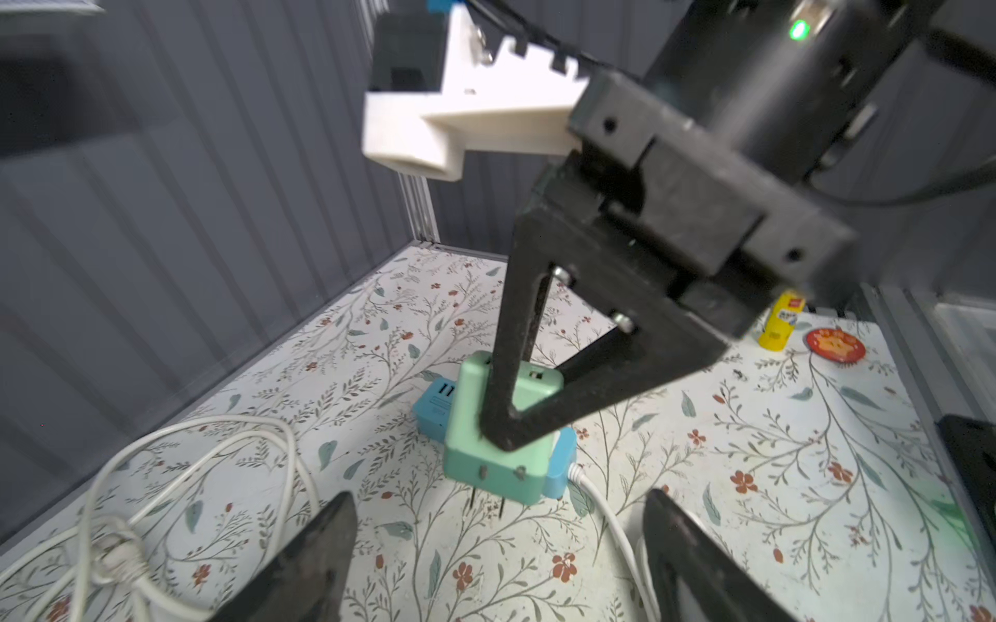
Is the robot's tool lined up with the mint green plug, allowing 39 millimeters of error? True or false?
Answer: True
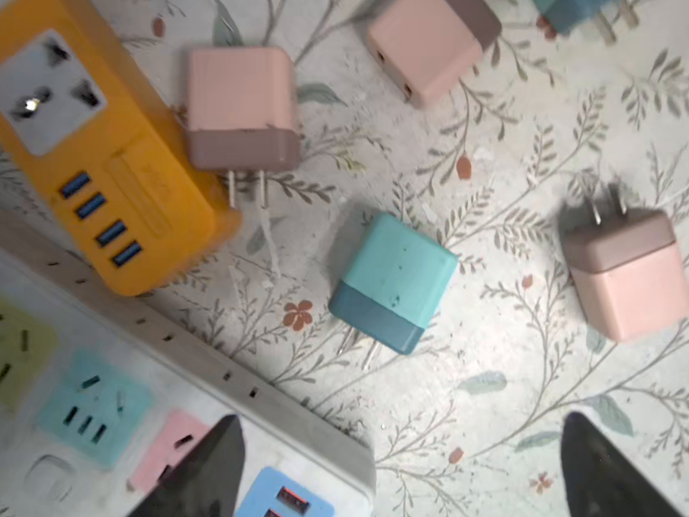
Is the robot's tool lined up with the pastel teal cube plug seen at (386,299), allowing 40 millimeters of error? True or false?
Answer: True
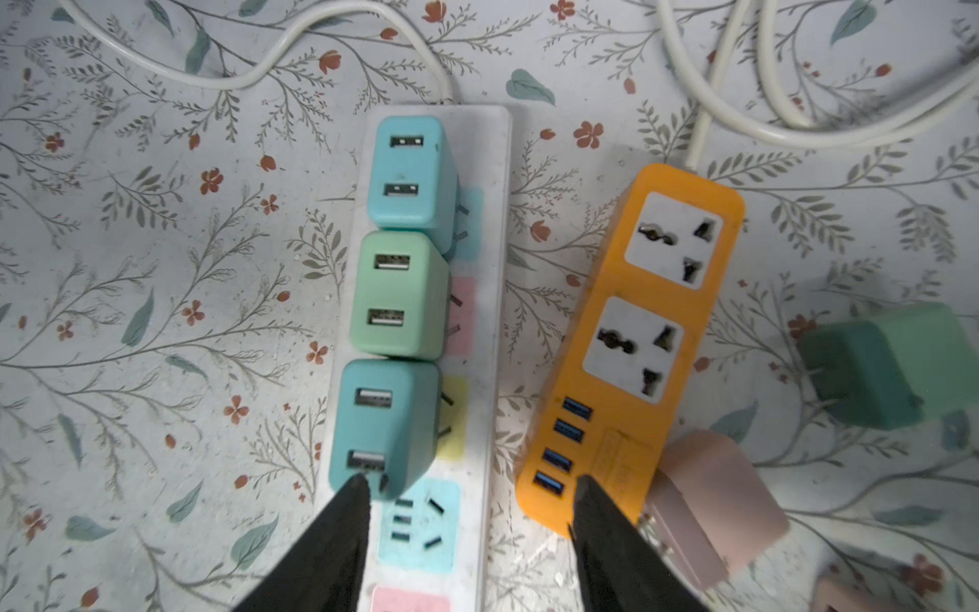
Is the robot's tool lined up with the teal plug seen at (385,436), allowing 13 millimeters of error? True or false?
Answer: False
